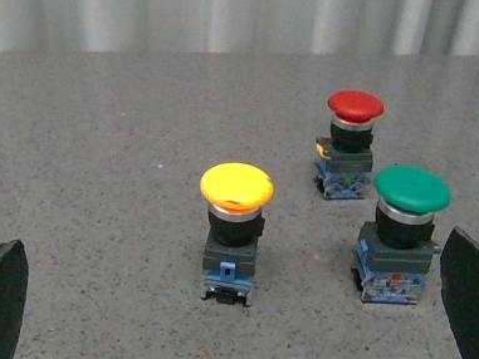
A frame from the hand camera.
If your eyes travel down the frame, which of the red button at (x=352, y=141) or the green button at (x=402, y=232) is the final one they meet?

the green button

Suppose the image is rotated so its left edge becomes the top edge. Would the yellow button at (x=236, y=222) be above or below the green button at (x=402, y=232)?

above

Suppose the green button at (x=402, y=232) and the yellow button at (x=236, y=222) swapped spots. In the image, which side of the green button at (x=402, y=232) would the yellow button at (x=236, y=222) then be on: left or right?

right

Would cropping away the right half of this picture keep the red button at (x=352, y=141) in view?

no

